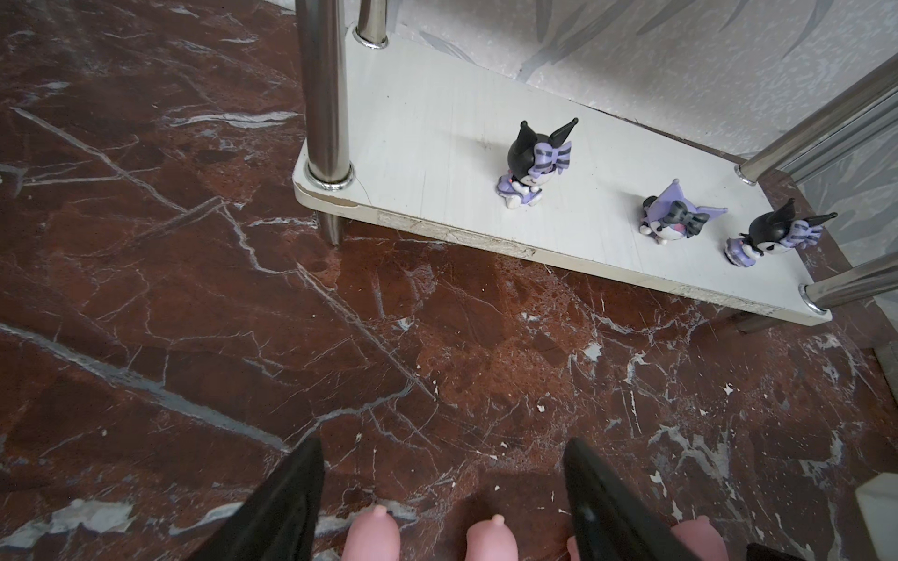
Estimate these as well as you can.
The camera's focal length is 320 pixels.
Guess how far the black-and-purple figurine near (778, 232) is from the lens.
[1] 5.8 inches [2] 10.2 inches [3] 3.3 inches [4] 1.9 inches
[2] 10.2 inches
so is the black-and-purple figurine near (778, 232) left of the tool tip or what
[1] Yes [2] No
[2] No
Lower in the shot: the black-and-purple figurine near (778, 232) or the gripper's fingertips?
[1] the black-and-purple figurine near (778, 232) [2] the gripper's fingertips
[2] the gripper's fingertips
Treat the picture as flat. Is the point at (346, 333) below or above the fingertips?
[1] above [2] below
[1] above
